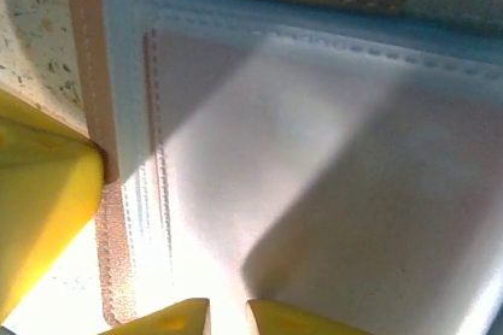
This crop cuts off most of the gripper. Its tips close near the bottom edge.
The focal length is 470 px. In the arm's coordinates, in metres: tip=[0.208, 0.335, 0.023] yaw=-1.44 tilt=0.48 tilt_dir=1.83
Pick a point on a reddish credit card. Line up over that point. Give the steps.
Reddish credit card: at (487, 136)
Where the gripper would land: (243, 300)
Gap right in the image ≈ 0.034 m
Gap up in the image ≈ 0.048 m
Image right, in the arm's axes = (cos(yaw), sin(yaw)) = (cos(-1.44), sin(-1.44)) = (0.130, -0.991)
Image up, in the arm's axes = (-sin(yaw), cos(yaw)) = (0.991, 0.130)
Move = gap right * image right + gap up * image up = 0.034 * (0.130, -0.991) + 0.048 * (0.991, 0.130) = (0.052, -0.027) m
Goal = tip + move = (0.208, 0.335) + (0.052, -0.027) = (0.260, 0.308) m
Distance to move = sqrt(0.052^2 + (-0.027)^2) = 0.059 m
Already lined up (within 0.02 m)? 0.059 >= 0.02, so no
